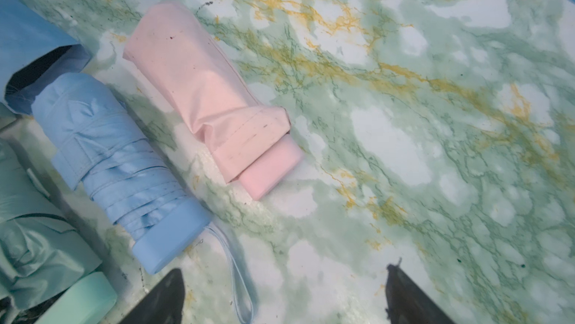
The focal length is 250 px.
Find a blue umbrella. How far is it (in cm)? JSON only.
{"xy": [106, 156], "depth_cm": 18.5}
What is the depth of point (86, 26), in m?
0.26
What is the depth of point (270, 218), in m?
0.21
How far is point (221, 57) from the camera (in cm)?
21.5
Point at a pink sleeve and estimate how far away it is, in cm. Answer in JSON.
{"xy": [173, 50], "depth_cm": 20.2}
